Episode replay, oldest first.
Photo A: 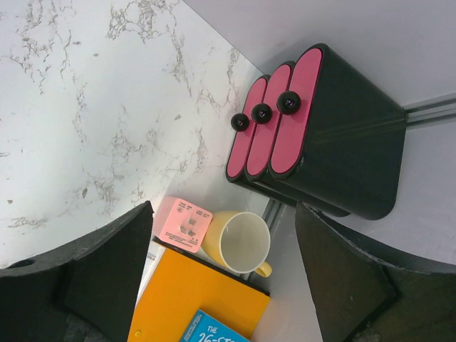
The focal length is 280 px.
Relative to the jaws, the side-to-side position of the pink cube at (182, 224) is 5.6 centimeters to the left.
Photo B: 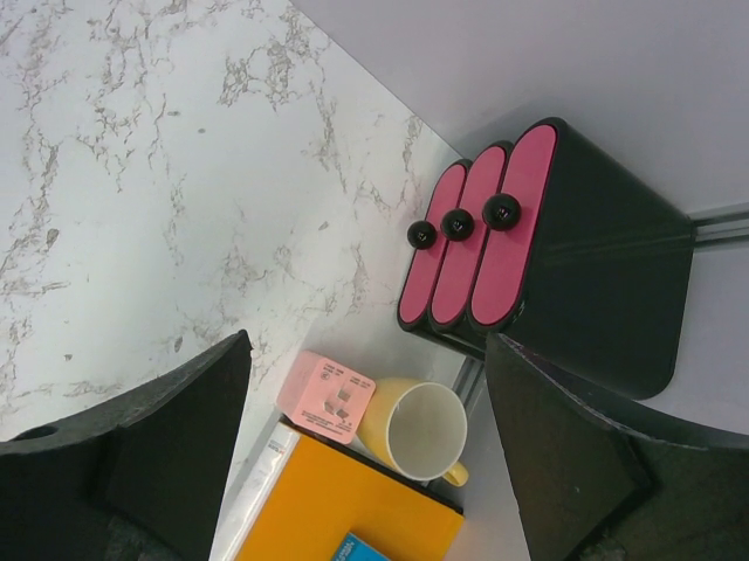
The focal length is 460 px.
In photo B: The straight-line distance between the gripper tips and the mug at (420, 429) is 30.1 centimeters.
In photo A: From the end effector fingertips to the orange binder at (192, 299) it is 32.2 centimeters.
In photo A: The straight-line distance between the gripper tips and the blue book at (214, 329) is 34.4 centimeters.
